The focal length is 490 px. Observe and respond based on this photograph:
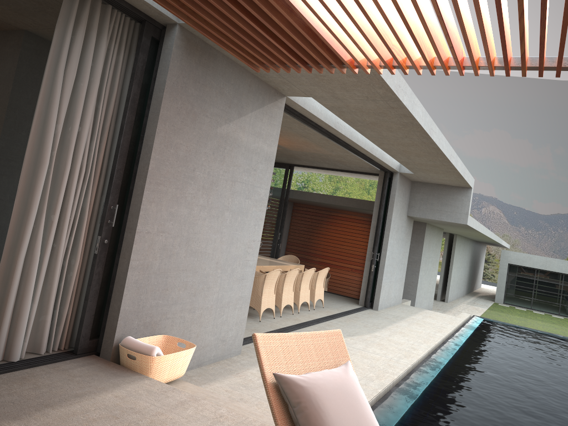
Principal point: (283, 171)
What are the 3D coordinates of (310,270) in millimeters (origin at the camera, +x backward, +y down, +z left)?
(-9369, 1884, -504)

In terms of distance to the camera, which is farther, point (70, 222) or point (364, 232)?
point (364, 232)

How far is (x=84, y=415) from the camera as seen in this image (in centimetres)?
307

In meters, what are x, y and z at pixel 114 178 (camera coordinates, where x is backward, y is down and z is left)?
(-4.19, 0.06, 1.45)

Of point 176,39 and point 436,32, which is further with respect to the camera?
point 176,39

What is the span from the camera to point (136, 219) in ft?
13.9

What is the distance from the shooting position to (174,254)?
4.69 metres

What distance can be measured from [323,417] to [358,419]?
227mm

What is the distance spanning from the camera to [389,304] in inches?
482

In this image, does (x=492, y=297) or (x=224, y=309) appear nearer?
(x=224, y=309)

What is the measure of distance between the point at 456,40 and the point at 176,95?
2427 mm

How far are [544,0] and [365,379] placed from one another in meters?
4.73

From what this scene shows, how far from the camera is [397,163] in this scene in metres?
11.5

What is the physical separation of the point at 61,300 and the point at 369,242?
8.54 meters

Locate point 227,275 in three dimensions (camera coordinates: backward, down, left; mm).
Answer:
(-5539, 1176, 642)

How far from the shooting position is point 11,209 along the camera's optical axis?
547 cm

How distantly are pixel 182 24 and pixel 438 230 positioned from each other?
14.7 m

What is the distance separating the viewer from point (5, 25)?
5368 millimetres

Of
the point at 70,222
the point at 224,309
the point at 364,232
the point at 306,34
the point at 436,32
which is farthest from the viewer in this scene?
the point at 364,232

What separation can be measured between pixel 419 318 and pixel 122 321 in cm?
873

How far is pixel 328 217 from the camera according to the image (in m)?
17.1

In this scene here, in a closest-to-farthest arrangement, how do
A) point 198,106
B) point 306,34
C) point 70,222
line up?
point 306,34 → point 70,222 → point 198,106

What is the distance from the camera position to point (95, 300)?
4.16m
